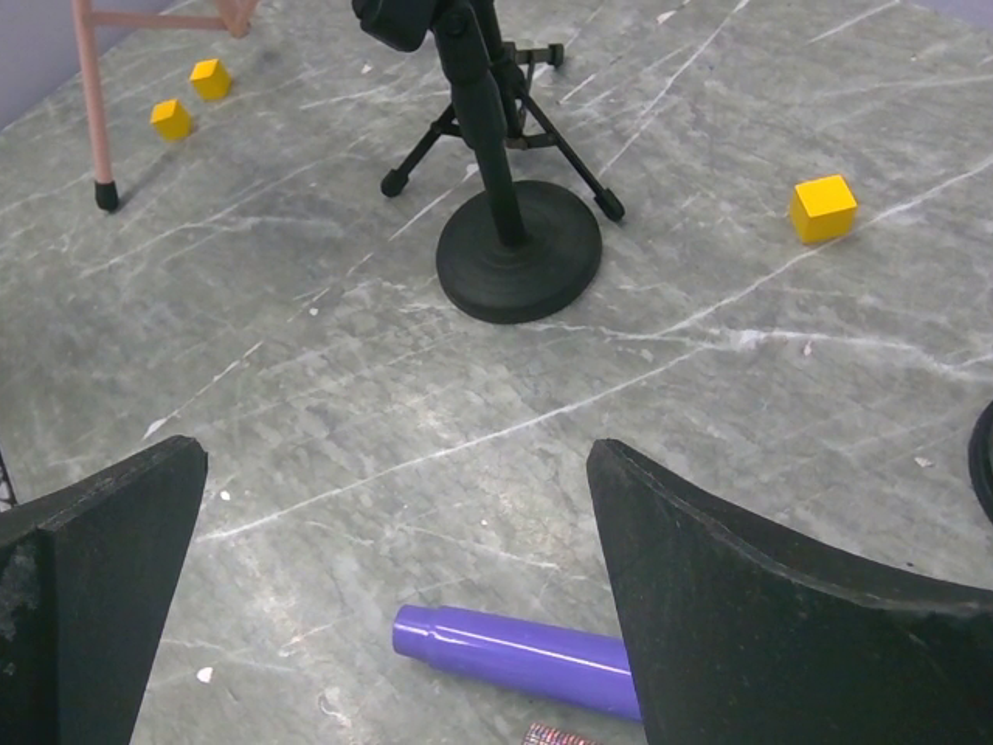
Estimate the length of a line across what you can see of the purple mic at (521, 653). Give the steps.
Actual span ~ 3.2 cm
Opposite edges: (512, 690), (530, 621)
Span in the image = sqrt((530 - 512)**2 + (690 - 621)**2) = 71 px
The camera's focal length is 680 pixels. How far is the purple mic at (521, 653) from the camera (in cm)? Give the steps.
Distance from the camera = focal length * actual span / span in the image = 680 * 3.2 / 71 = 30.6 cm
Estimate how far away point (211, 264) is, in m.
0.544
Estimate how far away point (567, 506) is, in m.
0.367
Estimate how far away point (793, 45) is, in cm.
47.2
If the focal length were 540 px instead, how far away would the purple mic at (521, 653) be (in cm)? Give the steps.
Distance from the camera = focal length * actual span / span in the image = 540 * 3.2 / 71 = 24.3 cm
